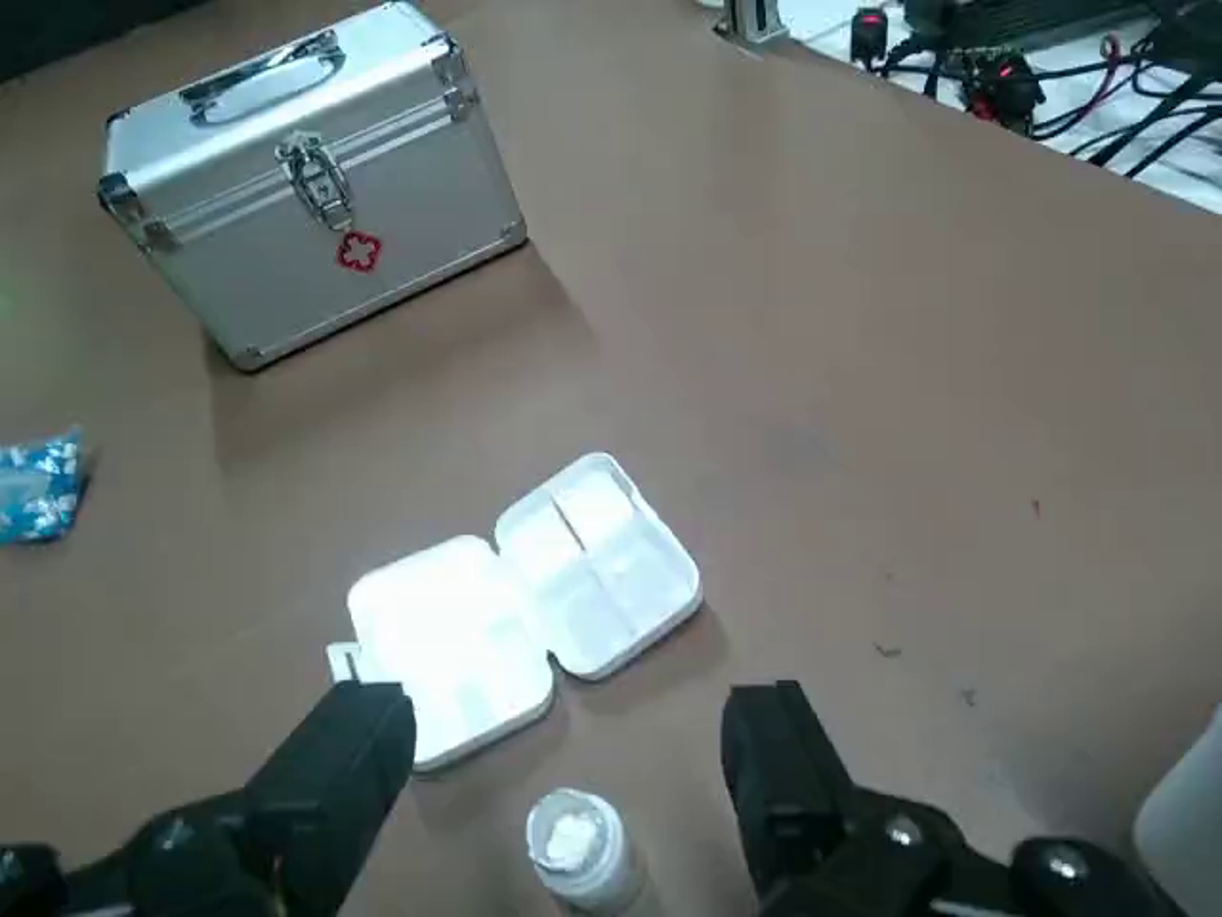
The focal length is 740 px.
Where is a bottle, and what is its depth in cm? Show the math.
Position in the image: (587, 860)
Edges: (543, 880), (627, 836)
Size in pixels = √((627 - 543)² + (880 - 836)²) = 95 px
True size ≈ 3.2 cm
Distance from the camera = focal length × true size / size in pixels = 740 × 3.2 / 95 = 24.9 cm
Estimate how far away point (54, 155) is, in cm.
105.5
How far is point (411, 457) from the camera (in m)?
0.463
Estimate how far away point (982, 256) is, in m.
0.463
